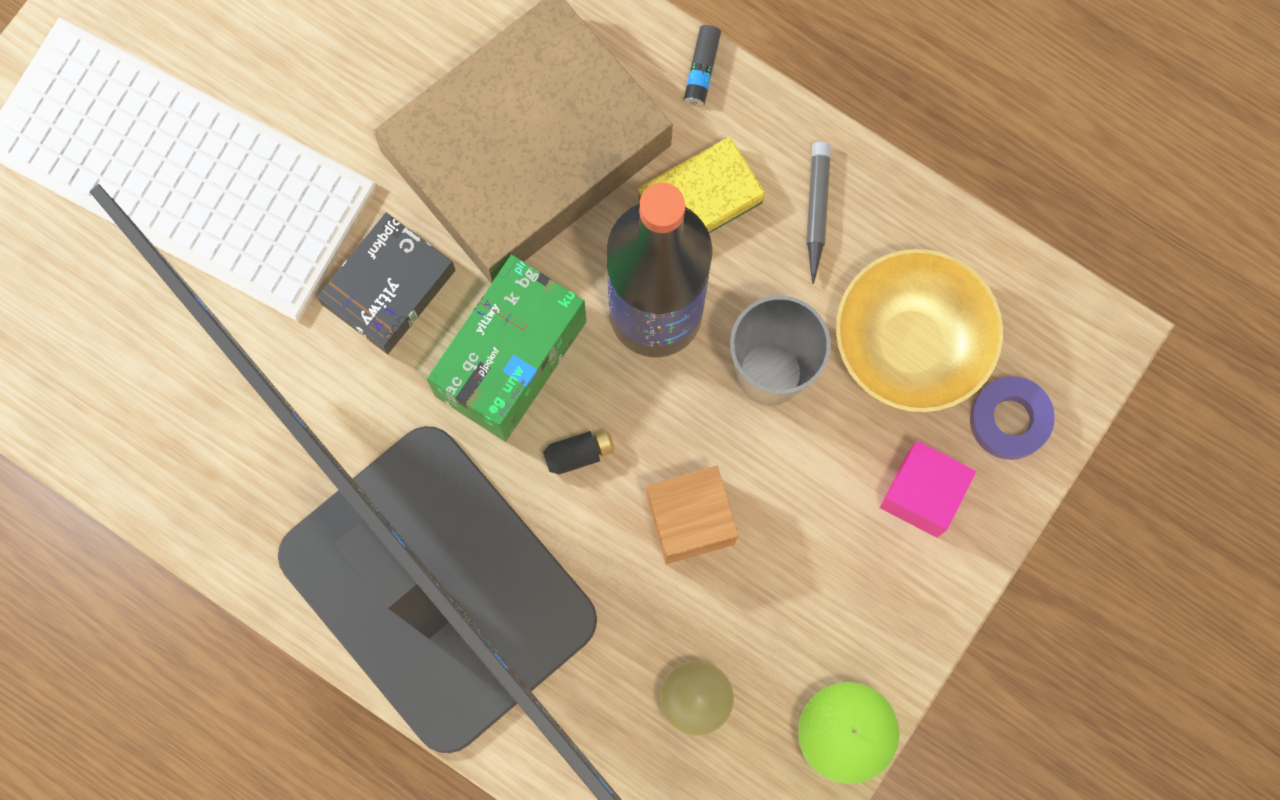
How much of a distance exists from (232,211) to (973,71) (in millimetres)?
1199

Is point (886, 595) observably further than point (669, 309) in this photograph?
Yes

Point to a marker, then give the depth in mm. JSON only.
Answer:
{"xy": [818, 204], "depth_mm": 1602}

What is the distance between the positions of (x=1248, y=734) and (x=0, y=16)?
177.2 cm

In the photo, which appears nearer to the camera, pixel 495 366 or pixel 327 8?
pixel 495 366

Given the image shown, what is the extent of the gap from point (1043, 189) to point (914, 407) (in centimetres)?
99.5

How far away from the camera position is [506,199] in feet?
5.12

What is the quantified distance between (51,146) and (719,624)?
0.67m

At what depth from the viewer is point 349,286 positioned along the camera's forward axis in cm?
157.3

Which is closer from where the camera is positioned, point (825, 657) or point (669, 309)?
point (669, 309)

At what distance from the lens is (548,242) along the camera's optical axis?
1609 mm

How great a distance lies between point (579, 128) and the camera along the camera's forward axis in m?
1.57

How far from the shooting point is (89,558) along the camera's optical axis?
2.37 m

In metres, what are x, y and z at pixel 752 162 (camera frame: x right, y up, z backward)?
(0.093, 0.195, -1.625)

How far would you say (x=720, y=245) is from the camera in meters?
1.61

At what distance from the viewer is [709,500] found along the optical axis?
151.3 centimetres

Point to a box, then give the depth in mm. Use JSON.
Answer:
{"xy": [524, 136], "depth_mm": 1570}

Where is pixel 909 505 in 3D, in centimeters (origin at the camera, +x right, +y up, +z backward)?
(20.7, -8.1, -151.9)

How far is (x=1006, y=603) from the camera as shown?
236.4 cm
